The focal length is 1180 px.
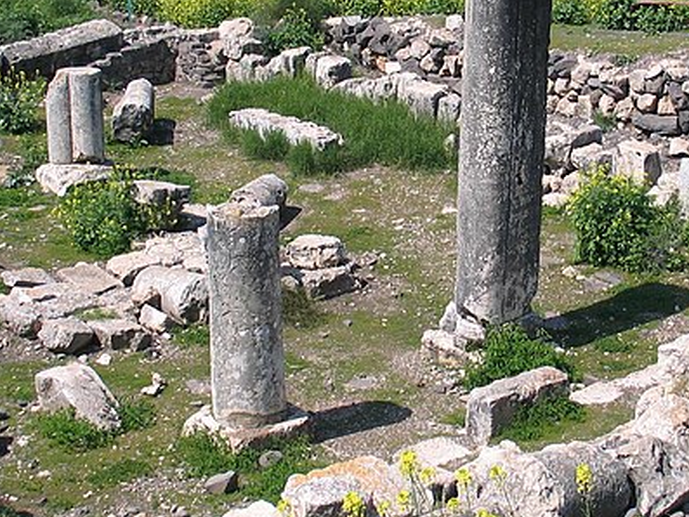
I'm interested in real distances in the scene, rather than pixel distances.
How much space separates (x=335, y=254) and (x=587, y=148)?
14.1ft

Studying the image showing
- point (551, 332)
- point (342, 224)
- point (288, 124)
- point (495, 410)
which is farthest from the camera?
point (288, 124)

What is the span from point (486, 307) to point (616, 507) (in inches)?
154

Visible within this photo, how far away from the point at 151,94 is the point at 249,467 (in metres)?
10.5

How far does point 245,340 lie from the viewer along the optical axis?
9277 mm

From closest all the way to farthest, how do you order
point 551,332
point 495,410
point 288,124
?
point 495,410 → point 551,332 → point 288,124

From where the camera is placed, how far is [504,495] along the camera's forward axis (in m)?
6.55

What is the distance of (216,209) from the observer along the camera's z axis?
9421mm

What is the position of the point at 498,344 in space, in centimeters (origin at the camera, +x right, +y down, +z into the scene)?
(136, 76, 1038)

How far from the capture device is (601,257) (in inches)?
496

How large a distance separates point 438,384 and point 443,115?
7.51 metres

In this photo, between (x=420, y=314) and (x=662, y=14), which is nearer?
(x=420, y=314)

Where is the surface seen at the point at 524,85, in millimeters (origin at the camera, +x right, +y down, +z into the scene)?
(1597, -1531, 10335)

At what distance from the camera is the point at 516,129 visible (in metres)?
10.4

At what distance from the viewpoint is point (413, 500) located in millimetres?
6678

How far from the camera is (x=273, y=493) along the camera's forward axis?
849cm

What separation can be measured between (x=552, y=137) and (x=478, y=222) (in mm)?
5126

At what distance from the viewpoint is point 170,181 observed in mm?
15722

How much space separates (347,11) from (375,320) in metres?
12.3

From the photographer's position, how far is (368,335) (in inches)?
452

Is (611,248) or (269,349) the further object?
(611,248)

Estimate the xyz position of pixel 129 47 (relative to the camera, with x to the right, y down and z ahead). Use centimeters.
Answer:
(-368, -364, 2068)
